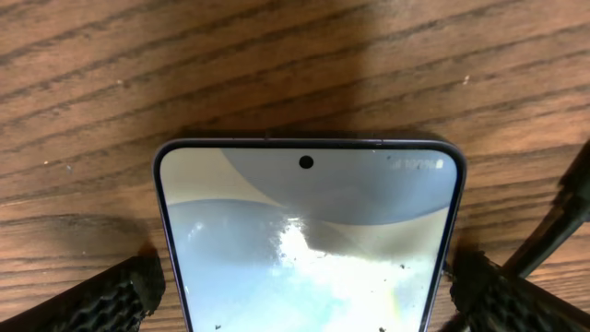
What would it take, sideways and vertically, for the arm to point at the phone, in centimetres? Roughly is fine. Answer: Right: 0 centimetres / up: 3 centimetres.
